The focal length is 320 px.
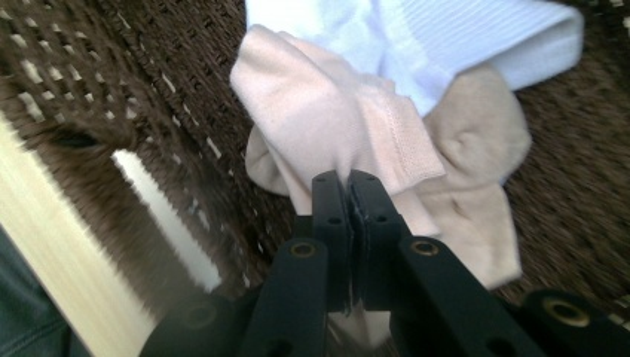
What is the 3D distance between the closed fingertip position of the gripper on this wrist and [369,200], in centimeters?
2.4

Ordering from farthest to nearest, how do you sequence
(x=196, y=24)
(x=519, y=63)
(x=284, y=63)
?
(x=196, y=24) > (x=519, y=63) > (x=284, y=63)

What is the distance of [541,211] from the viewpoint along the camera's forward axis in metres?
0.20

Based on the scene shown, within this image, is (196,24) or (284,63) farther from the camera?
(196,24)

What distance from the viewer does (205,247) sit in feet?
0.52

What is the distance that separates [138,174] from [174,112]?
53 mm

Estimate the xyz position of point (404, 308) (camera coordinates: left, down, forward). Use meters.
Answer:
(-0.019, 0.028, 0.069)

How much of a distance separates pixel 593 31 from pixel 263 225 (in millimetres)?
228

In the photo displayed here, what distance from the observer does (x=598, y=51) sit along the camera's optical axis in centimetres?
18.5

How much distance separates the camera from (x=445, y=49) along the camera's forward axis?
0.17m

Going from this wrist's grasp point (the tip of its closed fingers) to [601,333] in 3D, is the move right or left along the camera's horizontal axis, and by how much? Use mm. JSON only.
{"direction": "right", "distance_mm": 36}

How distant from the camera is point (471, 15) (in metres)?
0.17

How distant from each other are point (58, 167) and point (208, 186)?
7.2cm

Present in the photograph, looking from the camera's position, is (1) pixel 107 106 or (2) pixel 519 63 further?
(2) pixel 519 63

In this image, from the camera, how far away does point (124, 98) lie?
160mm

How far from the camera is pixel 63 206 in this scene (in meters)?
0.23

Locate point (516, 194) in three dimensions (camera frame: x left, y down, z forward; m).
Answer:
(-0.123, 0.010, 0.196)

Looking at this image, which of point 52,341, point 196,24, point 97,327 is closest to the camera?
point 196,24

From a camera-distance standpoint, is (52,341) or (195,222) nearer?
(195,222)

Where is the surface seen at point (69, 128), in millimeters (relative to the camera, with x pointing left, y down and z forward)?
(94, -19, 122)

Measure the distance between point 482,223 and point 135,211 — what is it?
0.552 ft

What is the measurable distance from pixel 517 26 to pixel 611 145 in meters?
0.10

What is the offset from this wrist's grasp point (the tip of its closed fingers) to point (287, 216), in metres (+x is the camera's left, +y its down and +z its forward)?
(0.026, 0.018, 0.099)

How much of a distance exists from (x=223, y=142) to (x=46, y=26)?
102 mm

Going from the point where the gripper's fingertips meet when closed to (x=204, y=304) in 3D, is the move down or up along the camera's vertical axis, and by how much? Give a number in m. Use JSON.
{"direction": "down", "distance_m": 0.016}

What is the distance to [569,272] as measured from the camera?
7.67 inches

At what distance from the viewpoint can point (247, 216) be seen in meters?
0.21
